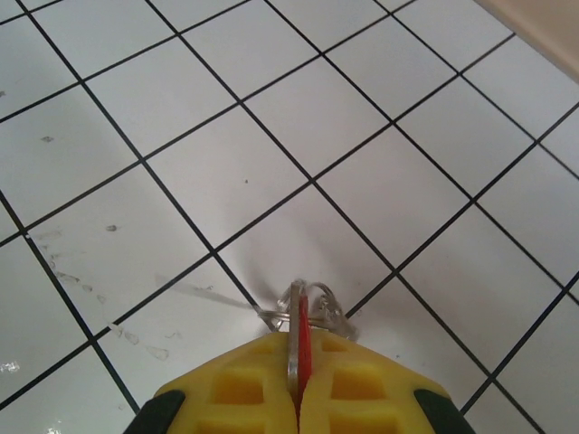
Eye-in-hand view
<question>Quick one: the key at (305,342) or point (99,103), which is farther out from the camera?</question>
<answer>point (99,103)</answer>
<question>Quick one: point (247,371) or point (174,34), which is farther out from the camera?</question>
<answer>point (174,34)</answer>
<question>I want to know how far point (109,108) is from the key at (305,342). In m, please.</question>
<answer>0.306 m</answer>
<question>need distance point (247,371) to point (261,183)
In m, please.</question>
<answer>0.232 m</answer>
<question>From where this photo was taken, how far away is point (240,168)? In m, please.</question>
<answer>0.298 m</answer>
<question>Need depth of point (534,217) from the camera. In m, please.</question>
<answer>0.307 m</answer>
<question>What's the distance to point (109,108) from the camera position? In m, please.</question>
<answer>0.307 m</answer>
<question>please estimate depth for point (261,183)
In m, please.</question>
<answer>0.295 m</answer>
